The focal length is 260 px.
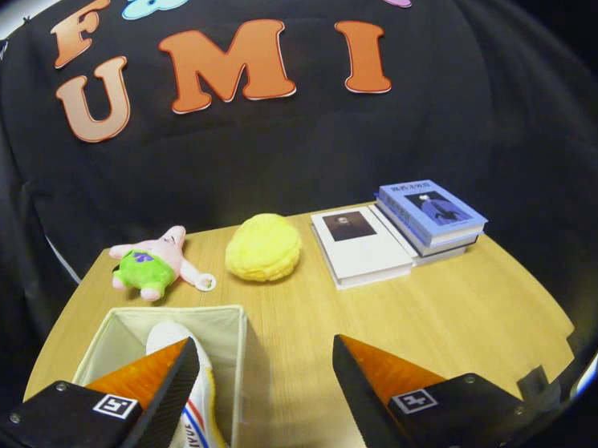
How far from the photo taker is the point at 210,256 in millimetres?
632

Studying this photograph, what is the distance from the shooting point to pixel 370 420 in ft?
0.241

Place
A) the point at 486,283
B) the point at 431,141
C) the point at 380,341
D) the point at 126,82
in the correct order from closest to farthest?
the point at 380,341
the point at 486,283
the point at 126,82
the point at 431,141

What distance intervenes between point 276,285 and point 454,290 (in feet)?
1.197

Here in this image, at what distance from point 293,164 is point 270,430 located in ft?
2.475

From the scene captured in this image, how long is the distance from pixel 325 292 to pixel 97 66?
0.973 meters

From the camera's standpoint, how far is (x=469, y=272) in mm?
484

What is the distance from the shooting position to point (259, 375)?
0.832 feet

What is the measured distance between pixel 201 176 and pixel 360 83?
0.593 metres

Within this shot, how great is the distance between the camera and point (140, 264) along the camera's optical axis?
45.2 cm

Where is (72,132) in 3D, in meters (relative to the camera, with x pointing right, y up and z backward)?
(-0.718, 0.362, -0.569)

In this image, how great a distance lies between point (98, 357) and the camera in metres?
0.202

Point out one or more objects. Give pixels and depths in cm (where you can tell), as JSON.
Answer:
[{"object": "open beige fabric storage box", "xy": [224, 318], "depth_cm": 25.1}, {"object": "white shoe", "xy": [201, 416]}, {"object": "wooden table", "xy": [465, 311], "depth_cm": 38.8}, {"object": "yellow fluffy ball", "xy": [263, 248], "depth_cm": 48.0}, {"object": "white book", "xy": [361, 246], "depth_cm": 55.4}]

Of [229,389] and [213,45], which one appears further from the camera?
[213,45]

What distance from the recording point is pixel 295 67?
0.631 meters

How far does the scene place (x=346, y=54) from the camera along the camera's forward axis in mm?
627

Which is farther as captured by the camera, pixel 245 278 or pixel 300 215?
pixel 300 215

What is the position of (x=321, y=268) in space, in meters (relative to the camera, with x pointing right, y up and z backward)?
(0.049, -0.109, -0.552)
